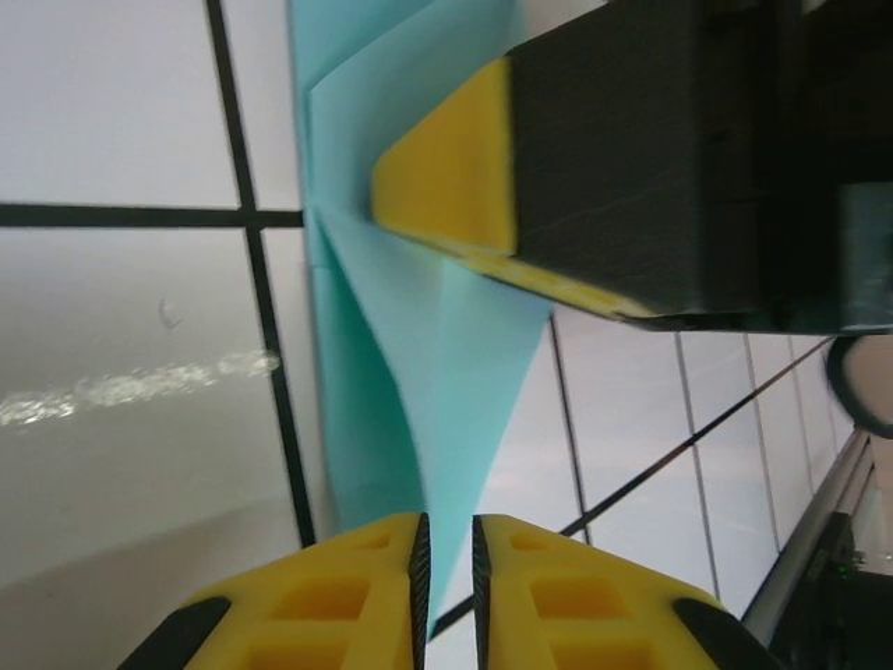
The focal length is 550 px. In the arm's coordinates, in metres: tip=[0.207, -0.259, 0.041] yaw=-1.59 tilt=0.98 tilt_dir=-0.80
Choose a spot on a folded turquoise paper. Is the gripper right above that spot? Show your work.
Folded turquoise paper: pixel (419, 363)
Going straight down, the gripper lands at: (334, 518)
Gap right in the picture ≈ 0.023 m
Gap up in the picture ≈ 0.035 m
Picture right, in the arm's axes = (cos(yaw), sin(yaw)) = (cos(-1.59), sin(-1.59)) = (-0.019, -1.000)
Picture up, in the arm's axes = (-sin(yaw), cos(yaw)) = (1.000, -0.019)
Move = gap right · picture right + gap up · picture up = 0.023 · (-0.019, -1.000) + 0.035 · (1.000, -0.019) = (0.035, -0.024) m
Target = tip + move = (0.207, -0.259) + (0.035, -0.024) = (0.242, -0.283) m
Distance to move = √(0.035² + (-0.024)²) = 0.042 m
Lined up (within 0.02 m)? 0.042 ≥ 0.02, so no
